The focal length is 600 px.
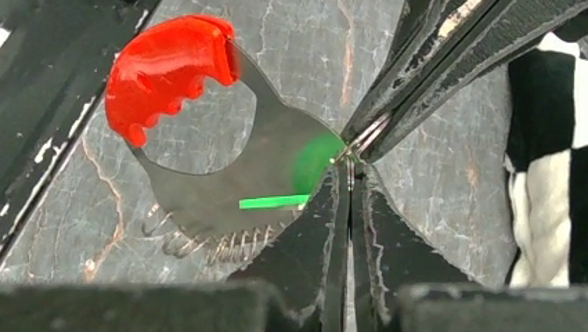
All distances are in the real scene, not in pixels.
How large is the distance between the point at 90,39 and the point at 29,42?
0.115ft

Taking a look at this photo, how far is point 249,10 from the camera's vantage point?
450 millimetres

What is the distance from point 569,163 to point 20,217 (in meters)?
0.443

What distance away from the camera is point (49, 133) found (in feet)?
1.207

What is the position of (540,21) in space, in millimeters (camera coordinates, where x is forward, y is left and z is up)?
(137, -60, 35)

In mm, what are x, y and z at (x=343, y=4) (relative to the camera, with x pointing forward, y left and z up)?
(503, -43, 139)

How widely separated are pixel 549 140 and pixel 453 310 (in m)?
0.574

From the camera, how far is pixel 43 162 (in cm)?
36.6

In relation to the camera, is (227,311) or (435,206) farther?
(435,206)

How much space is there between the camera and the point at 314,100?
1.567ft

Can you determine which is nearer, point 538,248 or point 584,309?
point 584,309

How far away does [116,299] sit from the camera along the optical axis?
36 millimetres

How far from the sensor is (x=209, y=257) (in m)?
0.416

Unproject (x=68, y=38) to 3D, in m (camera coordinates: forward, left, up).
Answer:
(0.375, 0.136, 0.079)

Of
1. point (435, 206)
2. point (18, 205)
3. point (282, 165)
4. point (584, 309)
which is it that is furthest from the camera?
point (435, 206)

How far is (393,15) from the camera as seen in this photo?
53.5 cm

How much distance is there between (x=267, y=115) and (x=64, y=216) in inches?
8.90

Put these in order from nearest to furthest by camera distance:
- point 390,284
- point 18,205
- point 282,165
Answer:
1. point 390,284
2. point 282,165
3. point 18,205

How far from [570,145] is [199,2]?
13.97 inches

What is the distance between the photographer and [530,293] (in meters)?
0.033

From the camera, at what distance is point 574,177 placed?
0.524m

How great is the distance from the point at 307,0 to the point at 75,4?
0.601 ft

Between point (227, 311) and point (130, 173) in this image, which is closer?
point (227, 311)
